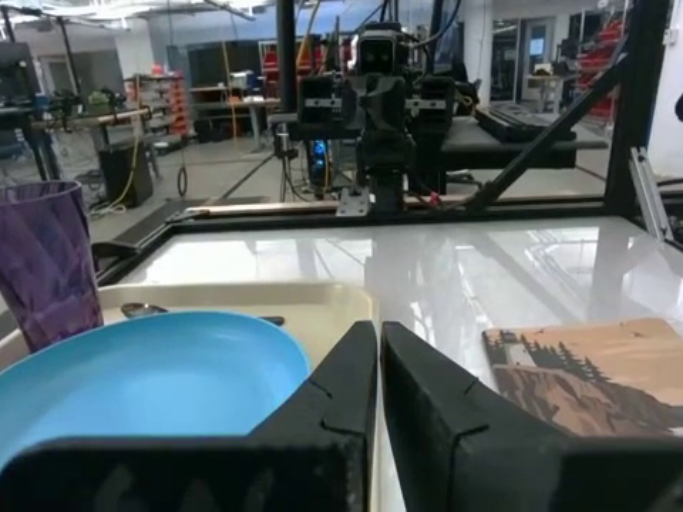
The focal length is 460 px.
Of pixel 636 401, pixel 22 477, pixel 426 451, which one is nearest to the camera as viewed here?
pixel 22 477

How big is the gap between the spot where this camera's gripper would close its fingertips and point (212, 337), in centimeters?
32.1

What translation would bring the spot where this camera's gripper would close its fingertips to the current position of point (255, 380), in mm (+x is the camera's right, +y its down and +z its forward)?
(-75, 76, 244)

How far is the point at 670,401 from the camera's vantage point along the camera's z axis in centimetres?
32.3

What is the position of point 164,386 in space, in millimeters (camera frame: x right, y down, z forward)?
(-138, 102, 355)

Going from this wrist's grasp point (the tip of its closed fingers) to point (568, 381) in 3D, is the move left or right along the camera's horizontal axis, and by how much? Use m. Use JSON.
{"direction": "right", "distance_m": 0.162}

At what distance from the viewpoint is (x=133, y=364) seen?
0.377 meters

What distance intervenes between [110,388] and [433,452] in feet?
1.170

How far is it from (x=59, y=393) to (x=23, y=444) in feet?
0.149

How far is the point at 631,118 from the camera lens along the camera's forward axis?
2.182ft

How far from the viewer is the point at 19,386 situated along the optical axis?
0.355m

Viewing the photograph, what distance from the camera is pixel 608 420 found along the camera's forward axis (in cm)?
31.2

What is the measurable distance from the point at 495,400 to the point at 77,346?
0.413 meters

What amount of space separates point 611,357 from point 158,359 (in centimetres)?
36.9

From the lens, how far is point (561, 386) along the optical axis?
13.48 inches

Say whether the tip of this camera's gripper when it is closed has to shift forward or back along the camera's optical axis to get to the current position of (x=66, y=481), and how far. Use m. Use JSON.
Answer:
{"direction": "back", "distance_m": 0.074}

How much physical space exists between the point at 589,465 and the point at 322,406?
0.038 metres

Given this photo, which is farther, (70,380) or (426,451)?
(70,380)

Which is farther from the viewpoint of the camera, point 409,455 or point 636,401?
point 636,401

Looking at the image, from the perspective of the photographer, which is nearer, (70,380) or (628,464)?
(628,464)

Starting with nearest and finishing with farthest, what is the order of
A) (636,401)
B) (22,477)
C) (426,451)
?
(22,477), (426,451), (636,401)

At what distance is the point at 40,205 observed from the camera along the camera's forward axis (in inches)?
14.52

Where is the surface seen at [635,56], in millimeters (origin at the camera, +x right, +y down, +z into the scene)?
(404, -275, 634)

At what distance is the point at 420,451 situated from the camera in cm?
7.2

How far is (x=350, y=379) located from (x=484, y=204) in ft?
2.177

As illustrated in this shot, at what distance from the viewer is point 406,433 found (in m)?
0.080

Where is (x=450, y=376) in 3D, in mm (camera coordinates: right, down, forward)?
(18, 20, 76)
